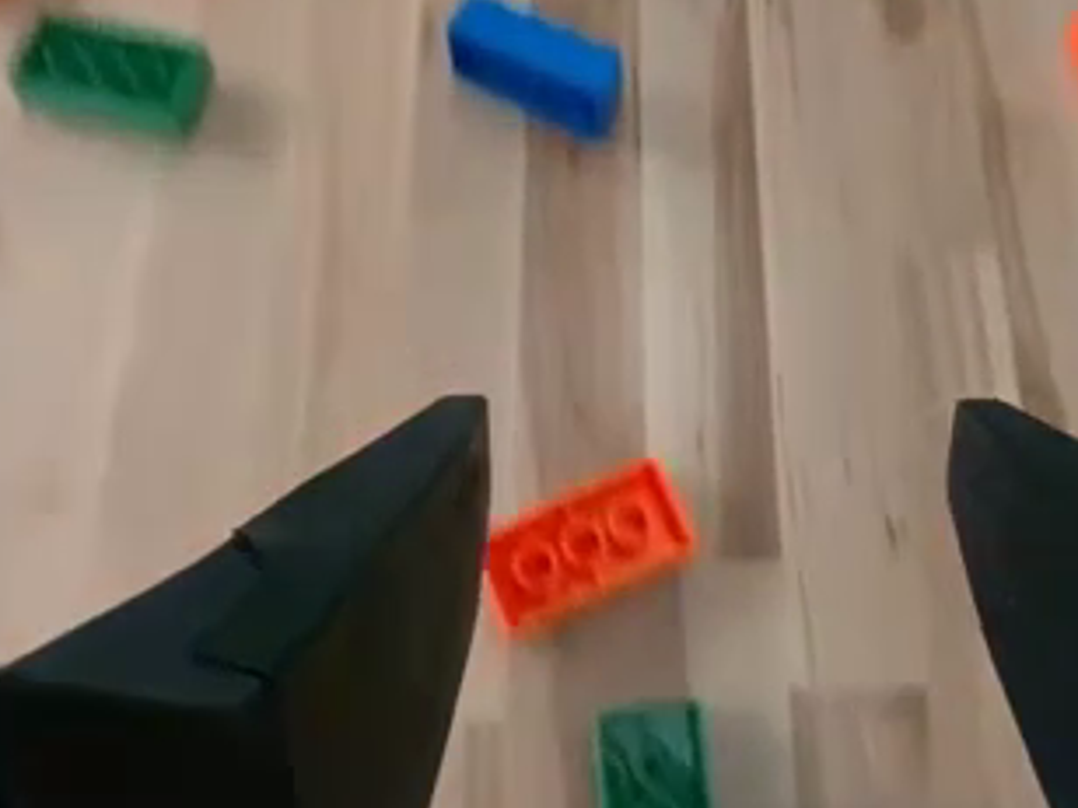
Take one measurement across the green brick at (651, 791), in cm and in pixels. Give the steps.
Real size: about 3.1 cm
Endpoints: (601, 796), (709, 787)
Apparent size = sqrt((709 - 601)^2 + (796 - 787)^2) = 108 px
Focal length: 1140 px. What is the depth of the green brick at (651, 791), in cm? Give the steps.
Distance from the camera = focal length * real size / apparent size = 1140 * 3.1 / 108 = 32.7 cm
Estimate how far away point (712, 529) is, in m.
0.37
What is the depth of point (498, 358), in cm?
39.5
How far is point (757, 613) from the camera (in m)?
0.36
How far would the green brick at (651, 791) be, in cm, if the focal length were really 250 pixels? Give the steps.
Distance from the camera = focal length * real size / apparent size = 250 * 3.1 / 108 = 7.2 cm
